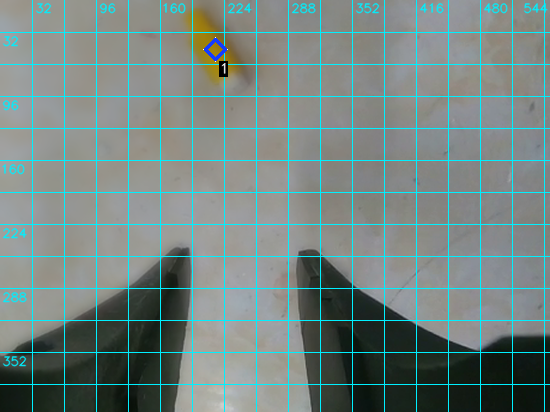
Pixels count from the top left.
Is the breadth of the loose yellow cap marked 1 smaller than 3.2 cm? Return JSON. {"value": true}
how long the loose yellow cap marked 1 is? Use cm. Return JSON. {"value_cm": 4.3}
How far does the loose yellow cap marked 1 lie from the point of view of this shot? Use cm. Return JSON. {"value_cm": 20.8}
